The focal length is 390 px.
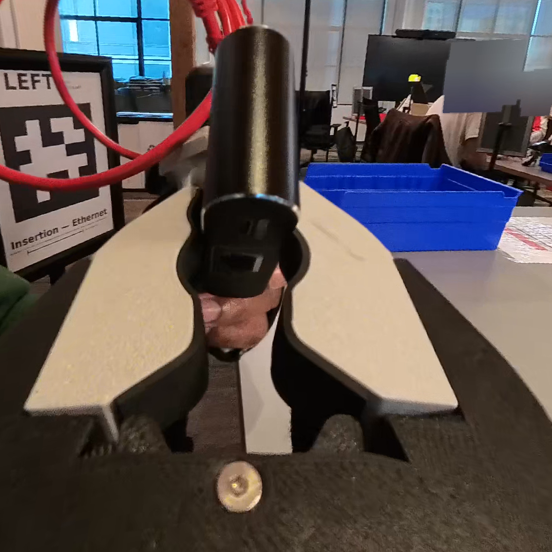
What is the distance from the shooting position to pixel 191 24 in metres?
2.488

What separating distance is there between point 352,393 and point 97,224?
2.158 ft

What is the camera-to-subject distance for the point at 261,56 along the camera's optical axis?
0.101 metres

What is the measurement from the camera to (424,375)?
7.3 centimetres

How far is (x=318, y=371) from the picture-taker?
0.073m

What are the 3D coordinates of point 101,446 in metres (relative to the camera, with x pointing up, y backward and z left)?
(-0.026, -0.067, 0.029)

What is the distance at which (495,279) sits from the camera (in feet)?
1.877

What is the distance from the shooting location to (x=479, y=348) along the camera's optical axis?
0.079 metres

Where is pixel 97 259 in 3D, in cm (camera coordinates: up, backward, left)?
(0.5, -9.1, 4.3)

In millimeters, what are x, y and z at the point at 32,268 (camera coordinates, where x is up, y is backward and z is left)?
(17, -541, 352)

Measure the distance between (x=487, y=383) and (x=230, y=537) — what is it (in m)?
0.048

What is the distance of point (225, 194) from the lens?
0.306ft

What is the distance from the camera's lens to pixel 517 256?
2.133 feet

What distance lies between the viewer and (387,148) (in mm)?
2513
